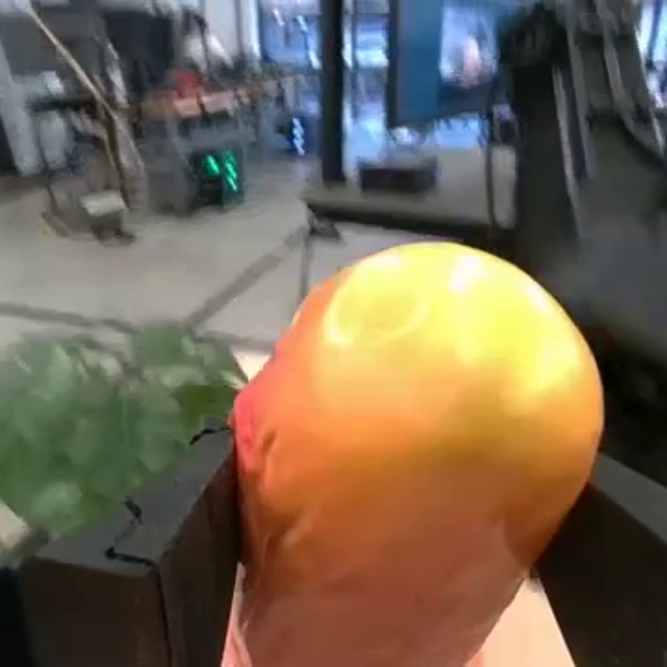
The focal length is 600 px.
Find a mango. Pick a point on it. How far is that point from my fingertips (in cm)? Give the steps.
Where the fingertips would meet: pixel (382, 444), depth: about 11.0 cm
Mango: pixel (415, 445), depth: about 7.3 cm
Forward = object depth - fingertip depth = 7.3 - 11.0 = -3.7 cm
Right of the fingertips: about 0.1 cm
Down from the fingertips: about -0.6 cm
Distance = sqrt(forward^2 + right^2 + down^2) = sqrt((-3.7)^2 + 0.1^2 + (-0.6)^2) = 3.7 cm
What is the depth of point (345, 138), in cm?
107.7
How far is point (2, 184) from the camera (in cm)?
558.2
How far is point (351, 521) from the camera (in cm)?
7.7
